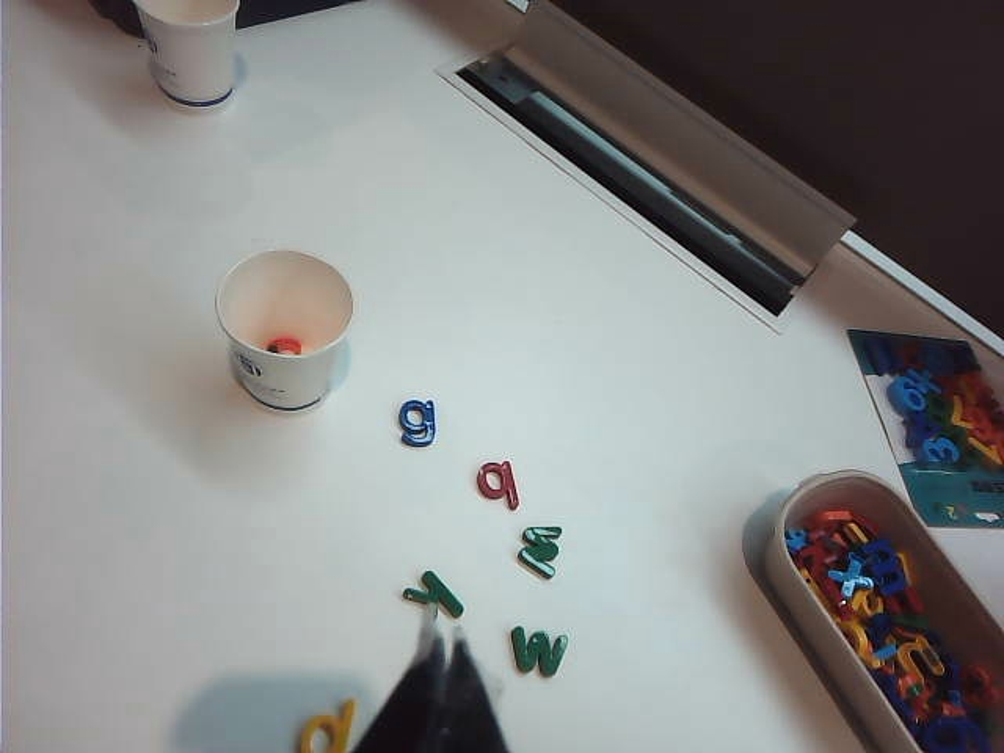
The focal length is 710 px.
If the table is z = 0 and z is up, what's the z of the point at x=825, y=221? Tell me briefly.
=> It's 4.0 cm up.
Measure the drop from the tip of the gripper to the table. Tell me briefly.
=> The drop is 31.0 cm.
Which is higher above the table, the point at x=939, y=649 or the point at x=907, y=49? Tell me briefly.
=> It's the point at x=907, y=49.
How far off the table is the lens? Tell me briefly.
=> It's 40.9 cm up.
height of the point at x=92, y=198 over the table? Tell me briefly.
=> It's 0.0 cm up.
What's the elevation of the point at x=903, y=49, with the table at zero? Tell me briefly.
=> It's 17.3 cm up.
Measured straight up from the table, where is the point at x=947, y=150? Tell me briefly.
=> Its height is 12.8 cm.
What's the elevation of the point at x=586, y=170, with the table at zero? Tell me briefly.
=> It's 0.0 cm up.
